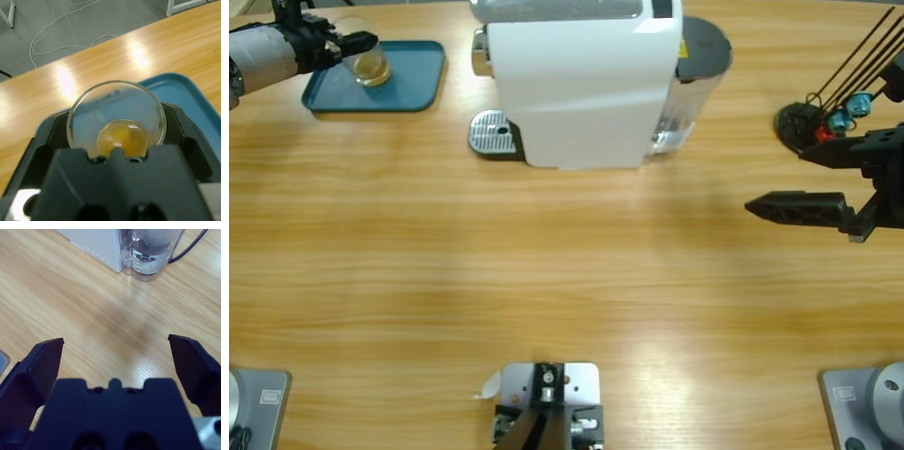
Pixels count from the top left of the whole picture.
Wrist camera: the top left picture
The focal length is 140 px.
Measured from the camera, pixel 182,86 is 20.2 cm away.
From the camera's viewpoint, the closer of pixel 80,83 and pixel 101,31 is pixel 80,83.
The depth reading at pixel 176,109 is 9.1 cm.
